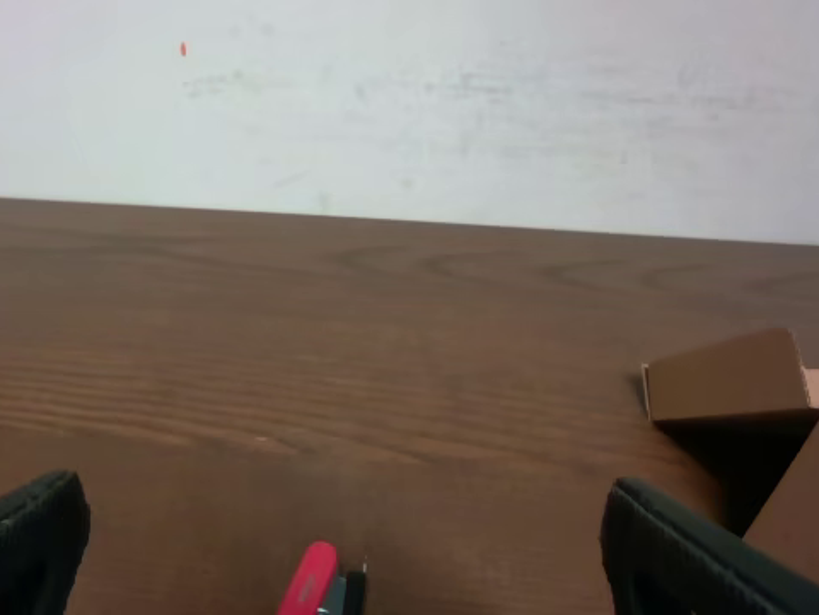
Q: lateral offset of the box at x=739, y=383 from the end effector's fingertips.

right 204mm

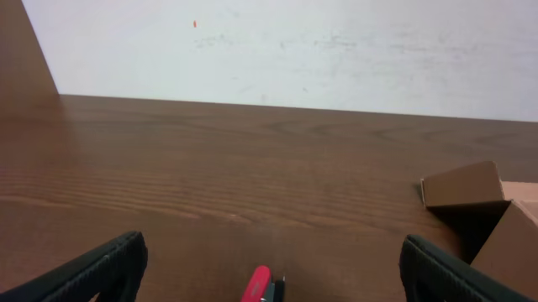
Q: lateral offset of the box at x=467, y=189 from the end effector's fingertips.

right 205mm

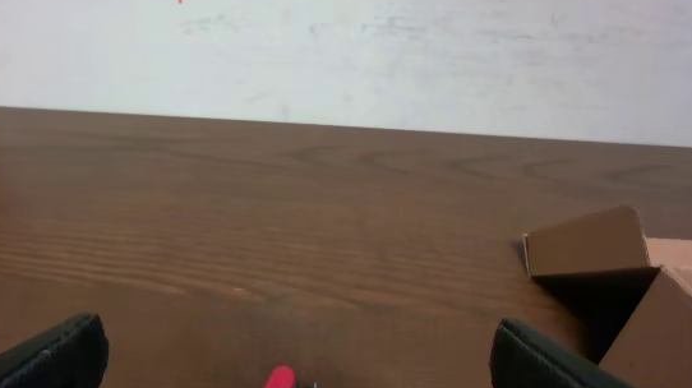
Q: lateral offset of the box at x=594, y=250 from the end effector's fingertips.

right 205mm

